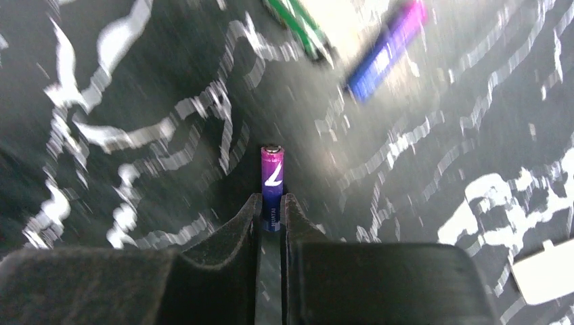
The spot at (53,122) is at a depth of 132 mm.
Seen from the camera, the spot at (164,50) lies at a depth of 122 mm.
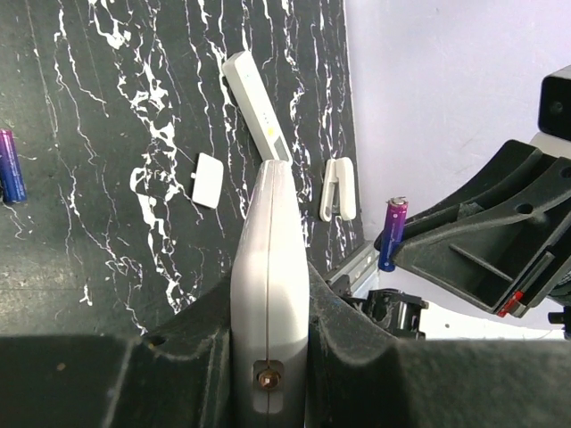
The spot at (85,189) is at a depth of 271 mm.
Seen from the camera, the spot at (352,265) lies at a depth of 748 mm.
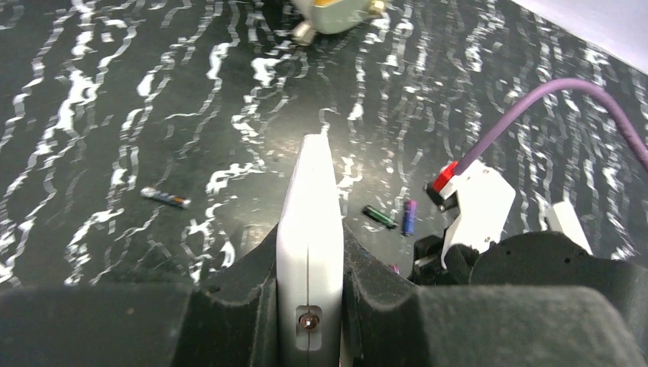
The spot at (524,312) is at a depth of 33 mm.
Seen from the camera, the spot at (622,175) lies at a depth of 576 mm.
